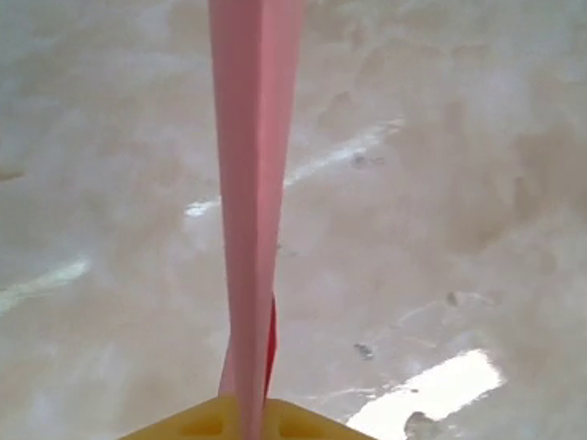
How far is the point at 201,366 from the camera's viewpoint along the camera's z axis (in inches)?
9.78

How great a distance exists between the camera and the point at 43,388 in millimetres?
232

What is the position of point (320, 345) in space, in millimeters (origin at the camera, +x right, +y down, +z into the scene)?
(11, 52, 261)

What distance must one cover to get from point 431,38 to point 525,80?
0.160 ft

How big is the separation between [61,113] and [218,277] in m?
0.09

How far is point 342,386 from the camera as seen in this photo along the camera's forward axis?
0.26 meters

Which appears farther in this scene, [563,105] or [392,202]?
[563,105]

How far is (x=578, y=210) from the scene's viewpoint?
0.29 m

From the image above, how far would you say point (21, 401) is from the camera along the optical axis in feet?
0.75

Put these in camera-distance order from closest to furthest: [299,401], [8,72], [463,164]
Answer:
[8,72] → [299,401] → [463,164]

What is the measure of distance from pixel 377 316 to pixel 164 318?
0.292 ft

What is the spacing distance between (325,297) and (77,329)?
100 mm

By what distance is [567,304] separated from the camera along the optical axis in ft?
0.96

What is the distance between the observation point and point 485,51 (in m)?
0.28

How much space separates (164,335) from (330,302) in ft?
0.23

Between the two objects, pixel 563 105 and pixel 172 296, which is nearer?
pixel 172 296

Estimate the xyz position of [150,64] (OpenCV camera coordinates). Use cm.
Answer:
(-5.7, -6.2, 24.2)

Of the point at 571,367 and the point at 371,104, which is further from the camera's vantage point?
the point at 571,367

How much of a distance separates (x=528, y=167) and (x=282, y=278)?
0.406ft

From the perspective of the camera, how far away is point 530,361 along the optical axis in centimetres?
28.7

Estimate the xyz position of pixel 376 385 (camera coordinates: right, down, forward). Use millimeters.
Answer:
(34, 69, 268)

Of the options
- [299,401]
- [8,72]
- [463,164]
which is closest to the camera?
[8,72]

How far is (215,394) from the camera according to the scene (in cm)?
24.9
